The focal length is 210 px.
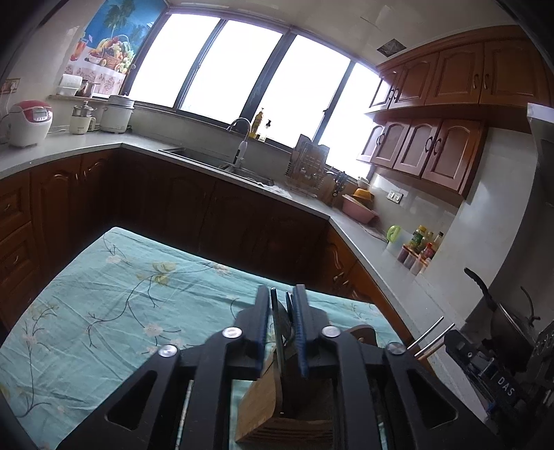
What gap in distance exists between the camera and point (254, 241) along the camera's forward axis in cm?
136.5

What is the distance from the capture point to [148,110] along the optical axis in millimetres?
1446

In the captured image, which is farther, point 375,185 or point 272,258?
point 375,185

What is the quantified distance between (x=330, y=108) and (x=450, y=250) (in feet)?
5.146

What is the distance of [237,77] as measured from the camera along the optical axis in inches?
57.41

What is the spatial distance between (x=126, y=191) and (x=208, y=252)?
28.82 inches

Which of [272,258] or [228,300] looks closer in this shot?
[228,300]

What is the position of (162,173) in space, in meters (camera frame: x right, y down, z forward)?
(-0.716, -0.390, 1.156)

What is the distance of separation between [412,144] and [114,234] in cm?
170.3

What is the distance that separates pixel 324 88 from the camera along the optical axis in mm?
1637

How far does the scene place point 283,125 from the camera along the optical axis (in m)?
1.752

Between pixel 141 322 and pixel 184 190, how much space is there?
1096 millimetres

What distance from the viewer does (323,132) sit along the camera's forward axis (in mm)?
1813

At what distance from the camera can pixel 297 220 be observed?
133.3 centimetres

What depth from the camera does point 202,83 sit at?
145.2 cm

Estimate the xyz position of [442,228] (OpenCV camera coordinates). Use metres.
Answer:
(1.133, -0.061, 1.192)

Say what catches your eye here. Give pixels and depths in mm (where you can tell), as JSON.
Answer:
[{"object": "sink", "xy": [222, 163]}, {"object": "utensil", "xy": [277, 332]}, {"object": "dish rack", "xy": [306, 166], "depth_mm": 1742}]

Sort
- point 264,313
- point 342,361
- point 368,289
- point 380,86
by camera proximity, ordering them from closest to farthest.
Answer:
point 342,361, point 264,313, point 368,289, point 380,86
